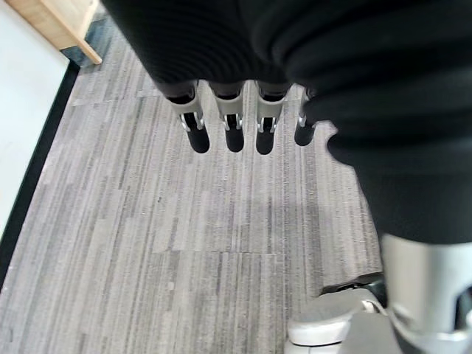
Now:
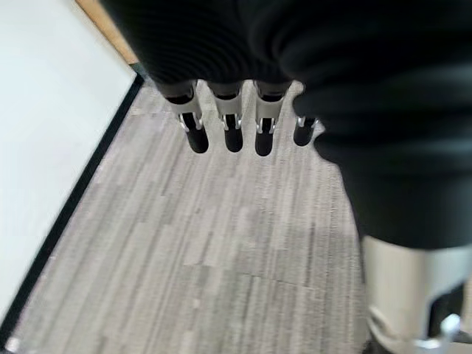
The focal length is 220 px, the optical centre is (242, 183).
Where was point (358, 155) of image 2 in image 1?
on the gripper
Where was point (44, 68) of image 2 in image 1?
out of view
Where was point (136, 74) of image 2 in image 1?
[68, 60]
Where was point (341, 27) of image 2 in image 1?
on the gripper
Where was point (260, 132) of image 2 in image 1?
on the gripper
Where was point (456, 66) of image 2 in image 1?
on the gripper
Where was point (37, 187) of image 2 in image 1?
out of view
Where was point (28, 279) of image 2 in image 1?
out of view
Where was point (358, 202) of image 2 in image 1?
on the gripper
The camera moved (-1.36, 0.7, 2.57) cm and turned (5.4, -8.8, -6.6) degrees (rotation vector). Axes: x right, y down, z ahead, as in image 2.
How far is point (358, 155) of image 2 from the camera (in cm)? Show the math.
In image 1: it moves with the camera, so can't triangulate
Estimated depth ≈ 5.6 cm
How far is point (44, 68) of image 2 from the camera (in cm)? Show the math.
In image 1: out of view, so can't triangulate
Estimated depth ≈ 59.1 cm
